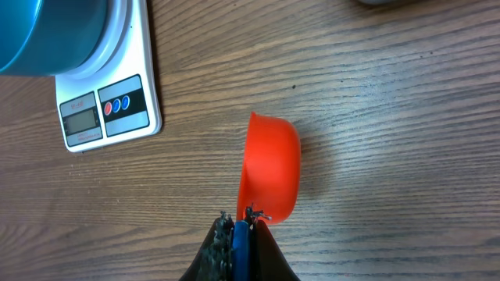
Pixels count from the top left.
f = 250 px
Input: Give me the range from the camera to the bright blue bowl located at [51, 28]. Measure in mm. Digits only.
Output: 206
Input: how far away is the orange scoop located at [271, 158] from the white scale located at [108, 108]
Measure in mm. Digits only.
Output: 228
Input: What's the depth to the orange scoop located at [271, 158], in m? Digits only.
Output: 0.134
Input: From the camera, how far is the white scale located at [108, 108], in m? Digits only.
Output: 0.281
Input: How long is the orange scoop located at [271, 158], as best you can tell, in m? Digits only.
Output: 0.055
